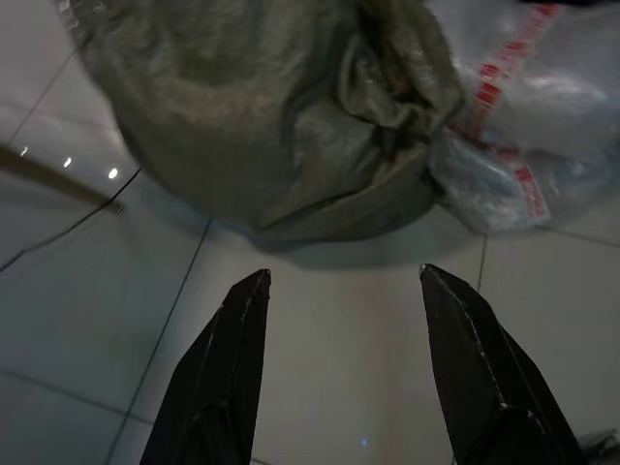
The point at x=604, y=144 lies at roughly 72.3cm from the camera.
The point at x=208, y=165 lies at roughly 57.2cm from the camera.
The point at x=379, y=167 lies at roughly 57.4cm from the camera.
The point at x=23, y=380 lies at roughly 82.7cm from the camera.
The point at x=369, y=203 lies at roughly 63.2cm from the camera.
